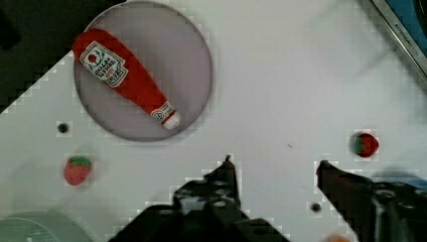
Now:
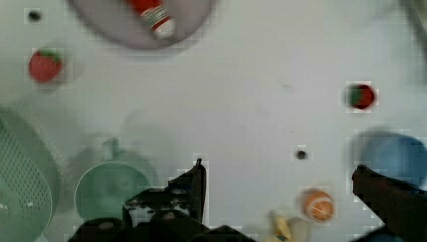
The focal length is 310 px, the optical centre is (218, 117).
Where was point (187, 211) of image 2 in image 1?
on the gripper
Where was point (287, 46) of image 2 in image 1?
out of view
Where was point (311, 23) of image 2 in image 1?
out of view
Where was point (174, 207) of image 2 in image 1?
on the gripper
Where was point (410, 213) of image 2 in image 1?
on the gripper
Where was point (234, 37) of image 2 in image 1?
out of view
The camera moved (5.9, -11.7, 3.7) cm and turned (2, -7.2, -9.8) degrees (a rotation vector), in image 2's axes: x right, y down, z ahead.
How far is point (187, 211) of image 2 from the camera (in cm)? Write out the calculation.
Same point in image 1: it moves with the camera, so can't triangulate
Depth by eye: about 11.0 cm
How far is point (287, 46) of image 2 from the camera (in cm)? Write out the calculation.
Same point in image 1: out of view, so can't triangulate
Depth by eye: about 55.2 cm
